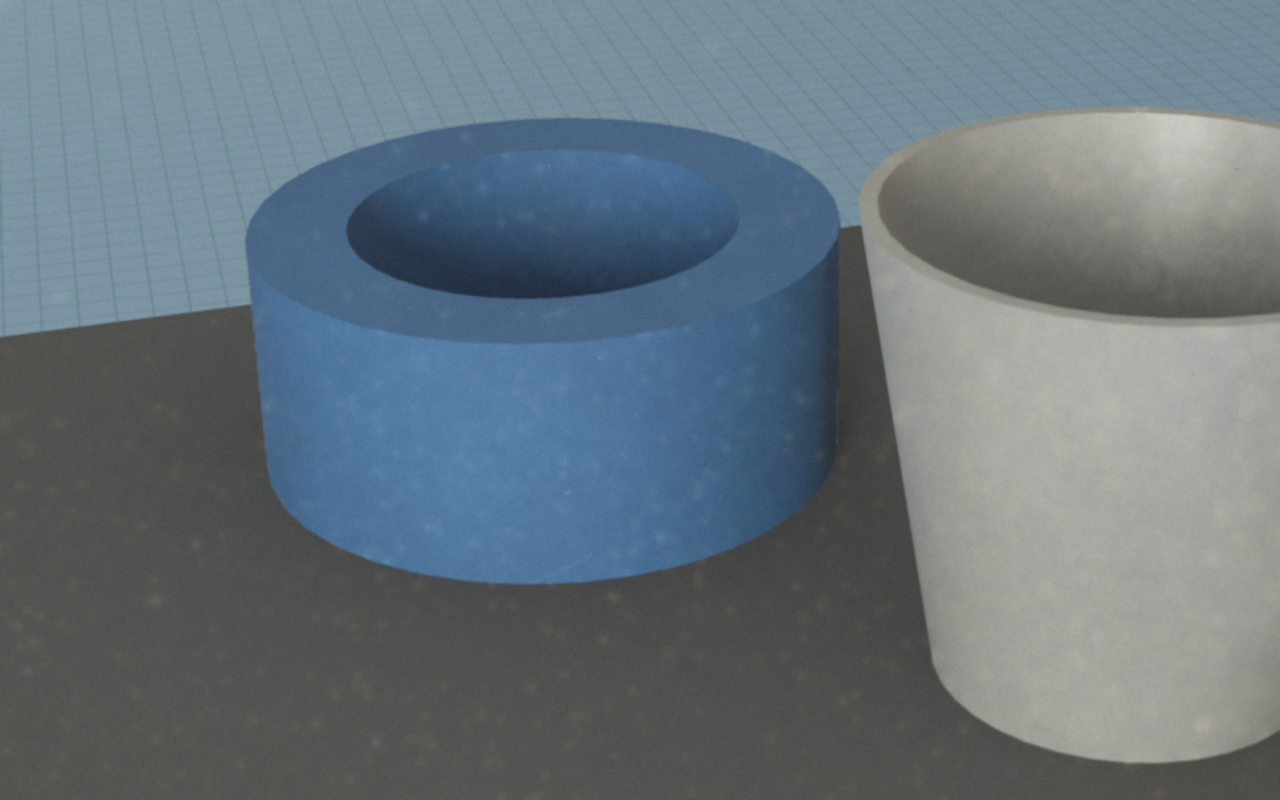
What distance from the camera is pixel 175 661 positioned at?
0.444 metres

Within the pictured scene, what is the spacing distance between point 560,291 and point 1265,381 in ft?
0.678

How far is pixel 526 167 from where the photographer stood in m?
0.530

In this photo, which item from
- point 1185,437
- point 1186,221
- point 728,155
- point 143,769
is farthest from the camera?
point 728,155

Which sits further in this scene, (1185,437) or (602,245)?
(602,245)

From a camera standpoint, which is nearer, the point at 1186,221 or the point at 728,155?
the point at 1186,221

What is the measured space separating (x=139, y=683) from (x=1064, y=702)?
156 mm

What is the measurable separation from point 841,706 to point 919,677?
0.016m

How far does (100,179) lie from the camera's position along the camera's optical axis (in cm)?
246.5

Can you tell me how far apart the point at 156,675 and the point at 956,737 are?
0.448 ft

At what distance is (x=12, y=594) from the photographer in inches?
18.34

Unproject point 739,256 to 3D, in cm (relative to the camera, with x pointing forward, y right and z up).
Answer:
(47.6, 1.8, 2.7)

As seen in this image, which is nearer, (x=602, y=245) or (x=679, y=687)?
(x=679, y=687)

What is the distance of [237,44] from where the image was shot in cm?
282.8

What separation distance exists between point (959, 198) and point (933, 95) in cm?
222.2

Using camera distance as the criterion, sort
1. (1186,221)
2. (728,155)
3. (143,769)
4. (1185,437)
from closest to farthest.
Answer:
(1185,437) → (143,769) → (1186,221) → (728,155)

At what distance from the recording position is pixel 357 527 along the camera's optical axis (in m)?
0.473

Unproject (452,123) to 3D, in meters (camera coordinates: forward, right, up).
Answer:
(2.583, -0.189, 0.279)

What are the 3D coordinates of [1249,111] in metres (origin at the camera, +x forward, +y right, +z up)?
(2.561, 0.610, 0.289)

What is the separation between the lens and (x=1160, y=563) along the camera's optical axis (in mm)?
386

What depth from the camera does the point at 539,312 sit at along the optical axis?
1.494ft

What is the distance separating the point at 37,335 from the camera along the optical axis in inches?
22.36

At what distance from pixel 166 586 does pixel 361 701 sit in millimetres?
56
